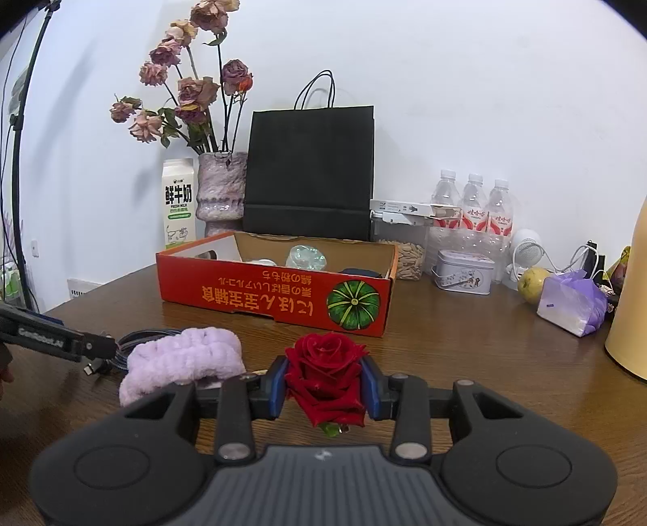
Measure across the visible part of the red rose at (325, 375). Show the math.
Physical span ~ 4.1 cm
Edge pixels: (323, 427), (327, 333)
Span in the image = sqrt((327 - 323)**2 + (427 - 333)**2) = 94 px
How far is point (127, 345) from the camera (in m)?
0.265
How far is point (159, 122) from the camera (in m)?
0.470
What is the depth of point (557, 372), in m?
0.256
